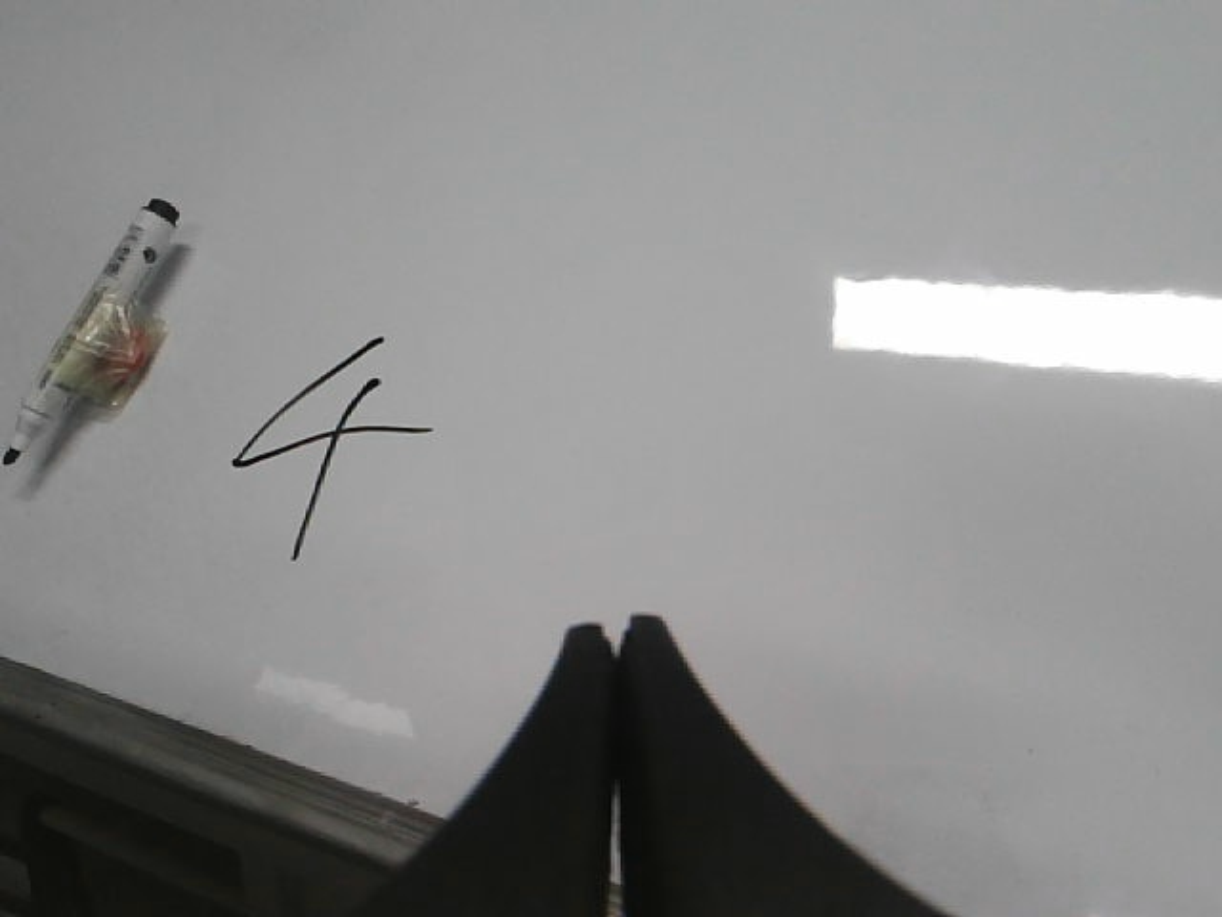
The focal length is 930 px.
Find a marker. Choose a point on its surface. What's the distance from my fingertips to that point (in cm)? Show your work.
Where the fingertips would meet: at (624, 692), depth ≈ 11.7 cm
Marker: at (142, 247), depth ≈ 41.7 cm
Ahead = object depth - fingertip depth = 41.7 - 11.7 = 30.0 cm
Right of the fingertips ≈ -21.1 cm
Down from the fingertips ≈ -11.6 cm
Distance = √(ahead² + right² + down²) = √(30.0² + (-21.1)² + (-11.6)²) = 38.5 cm
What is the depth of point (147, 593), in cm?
37.8
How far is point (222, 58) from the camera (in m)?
0.470
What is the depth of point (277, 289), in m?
0.412
